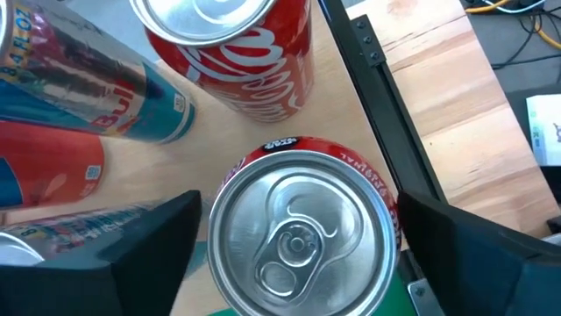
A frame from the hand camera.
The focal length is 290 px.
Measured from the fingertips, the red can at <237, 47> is 63 mm away.
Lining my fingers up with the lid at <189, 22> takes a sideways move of 40 mm to the left.
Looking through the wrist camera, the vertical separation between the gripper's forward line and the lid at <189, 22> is 65 mm up.
